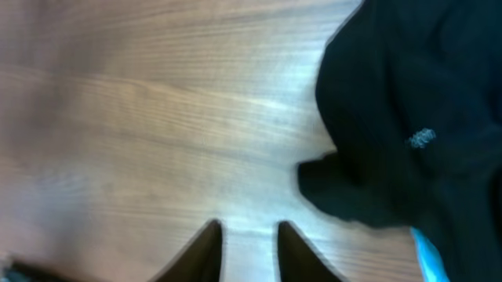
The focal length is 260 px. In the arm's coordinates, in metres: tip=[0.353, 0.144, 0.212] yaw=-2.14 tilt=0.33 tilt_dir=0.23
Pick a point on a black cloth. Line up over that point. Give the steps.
Black cloth: pixel (410, 78)
Where the gripper would land: (293, 133)
Error right in the picture ≈ 0.115 m
Error up in the picture ≈ 0.063 m
Picture right, in the arm's axes = (cos(yaw), sin(yaw)) = (cos(-2.14), sin(-2.14)) = (-0.539, -0.842)
Picture up, in the arm's axes = (-sin(yaw), cos(yaw)) = (0.842, -0.539)
Move = error right × picture right + error up × picture up = 0.115 × (-0.539, -0.842) + 0.063 × (0.842, -0.539) = (-0.009, -0.131) m
Target = tip + move = (0.353, 0.144) + (-0.009, -0.131) = (0.344, 0.013) m
Distance to move = √((-0.009)² + (-0.131)²) = 0.131 m
Already lined up (within 0.02 m)? 0.131 ≥ 0.02, so no
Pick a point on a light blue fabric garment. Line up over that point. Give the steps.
Light blue fabric garment: pixel (429, 258)
Where the gripper would land: (293, 133)
Error right in the picture ≈ 0.158 m
Error up in the picture ≈ -0.135 m
Picture right, in the arm's axes = (cos(yaw), sin(yaw)) = (cos(-2.14), sin(-2.14)) = (-0.539, -0.842)
Picture up, in the arm's axes = (-sin(yaw), cos(yaw)) = (0.842, -0.539)
Move = error right × picture right + error up × picture up = 0.158 × (-0.539, -0.842) + (-0.135) × (0.842, -0.539) = (-0.199, -0.060) m
Target = tip + move = (0.353, 0.144) + (-0.199, -0.060) = (0.154, 0.084) m
Distance to move = √((-0.199)² + (-0.060)²) = 0.208 m
Already lined up (within 0.02 m)? 0.208 ≥ 0.02, so no
